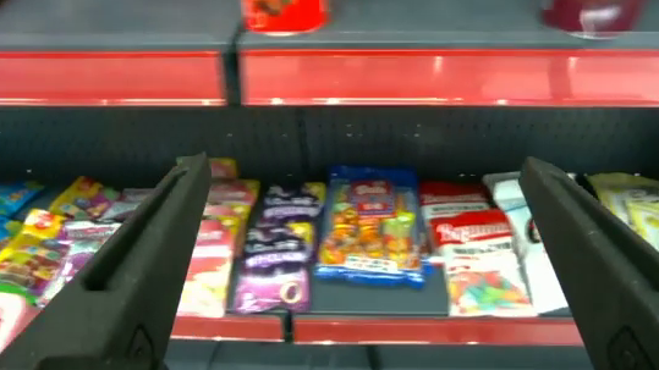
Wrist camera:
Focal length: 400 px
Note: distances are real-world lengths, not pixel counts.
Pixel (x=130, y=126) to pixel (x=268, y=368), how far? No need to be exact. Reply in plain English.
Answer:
The direct distance between pixel (x=130, y=126) and pixel (x=268, y=368) works out to 600 mm.
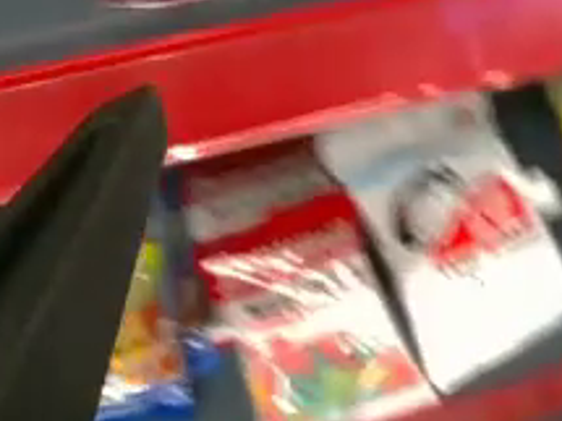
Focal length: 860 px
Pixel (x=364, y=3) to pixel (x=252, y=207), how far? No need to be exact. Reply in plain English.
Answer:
The direct distance between pixel (x=364, y=3) and pixel (x=252, y=207) works out to 428 mm.
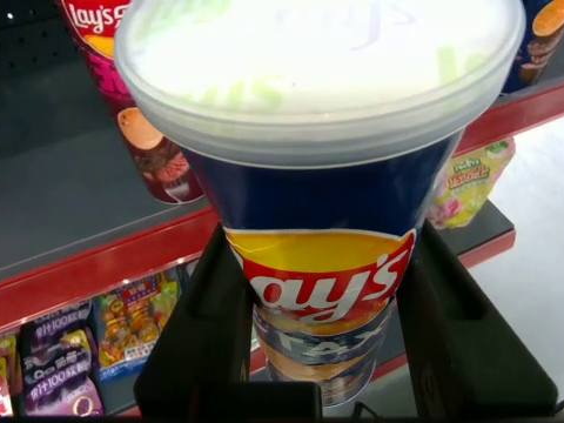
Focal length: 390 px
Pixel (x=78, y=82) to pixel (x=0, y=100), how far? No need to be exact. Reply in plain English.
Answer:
The direct distance between pixel (x=78, y=82) and pixel (x=0, y=100) works out to 86 mm.
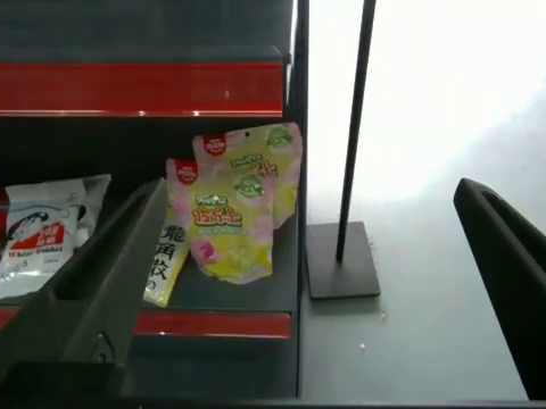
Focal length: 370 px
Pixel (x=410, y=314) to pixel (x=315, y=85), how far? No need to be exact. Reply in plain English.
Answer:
The direct distance between pixel (x=410, y=314) and pixel (x=315, y=85) works out to 1225 mm.
